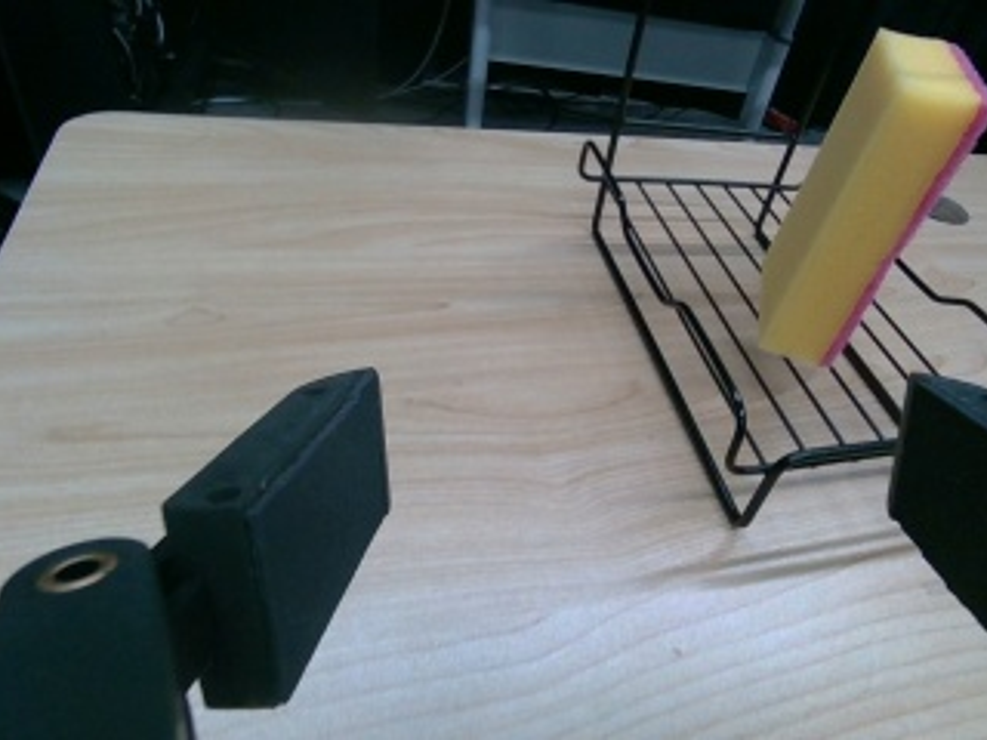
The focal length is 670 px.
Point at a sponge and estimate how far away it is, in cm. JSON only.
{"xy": [917, 112], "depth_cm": 20.0}
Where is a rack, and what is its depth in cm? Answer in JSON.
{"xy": [778, 417], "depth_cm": 29.6}
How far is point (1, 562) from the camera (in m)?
0.191
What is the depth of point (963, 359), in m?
0.355
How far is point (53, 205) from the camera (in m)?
0.306
